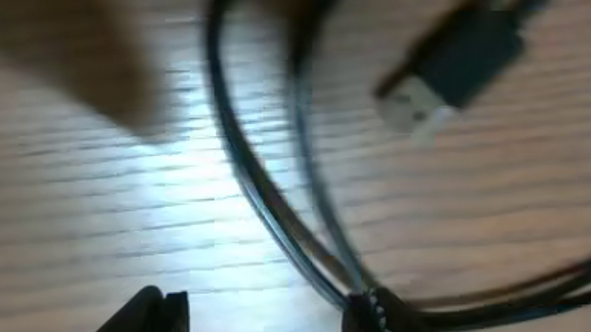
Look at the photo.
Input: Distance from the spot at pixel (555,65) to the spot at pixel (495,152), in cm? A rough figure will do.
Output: I'd say 3 centimetres.
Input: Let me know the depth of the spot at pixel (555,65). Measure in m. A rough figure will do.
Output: Roughly 0.13 metres.
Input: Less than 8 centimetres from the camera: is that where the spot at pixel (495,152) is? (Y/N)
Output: N
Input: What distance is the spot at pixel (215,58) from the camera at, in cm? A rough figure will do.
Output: Maybe 11 centimetres.
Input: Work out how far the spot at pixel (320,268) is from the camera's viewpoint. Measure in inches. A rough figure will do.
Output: The depth is 6 inches.
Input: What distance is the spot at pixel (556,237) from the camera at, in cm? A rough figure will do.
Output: Looks like 17 centimetres.
